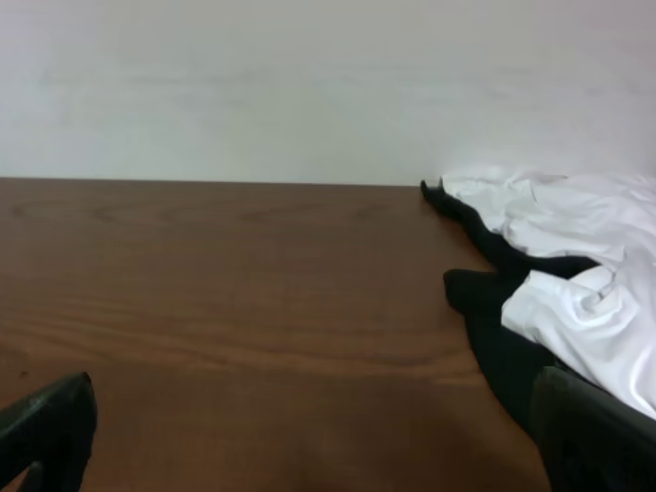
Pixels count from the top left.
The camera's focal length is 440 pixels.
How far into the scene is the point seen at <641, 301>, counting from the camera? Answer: From the look of it, the point seen at <641, 301> is 0.331 metres from the camera.
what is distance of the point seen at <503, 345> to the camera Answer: From where the picture was taken, the point seen at <503, 345> is about 0.344 metres away.
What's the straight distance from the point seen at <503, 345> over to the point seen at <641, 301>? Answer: The distance of the point seen at <503, 345> from the point seen at <641, 301> is about 0.102 metres.
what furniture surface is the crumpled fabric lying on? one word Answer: Table
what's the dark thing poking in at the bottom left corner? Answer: A gripper finger
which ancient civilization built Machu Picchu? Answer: The Inca built Machu Picchu in the 15th century.
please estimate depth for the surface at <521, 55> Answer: Seen from the camera, the surface at <521, 55> lies at a depth of 0.522 metres.
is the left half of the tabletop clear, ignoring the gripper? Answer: Yes, it's clear
